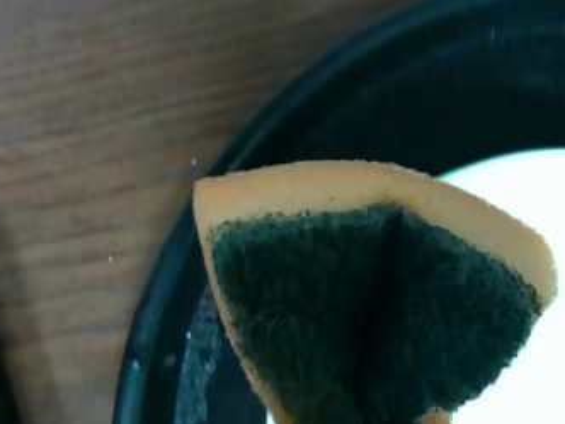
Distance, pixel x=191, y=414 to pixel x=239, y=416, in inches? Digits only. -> 0.7
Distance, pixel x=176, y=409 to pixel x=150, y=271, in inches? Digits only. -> 2.0
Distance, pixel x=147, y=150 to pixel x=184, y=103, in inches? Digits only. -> 0.9
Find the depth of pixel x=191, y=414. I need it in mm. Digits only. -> 205
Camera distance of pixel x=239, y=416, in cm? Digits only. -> 20.6
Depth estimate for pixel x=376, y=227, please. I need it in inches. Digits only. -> 3.0
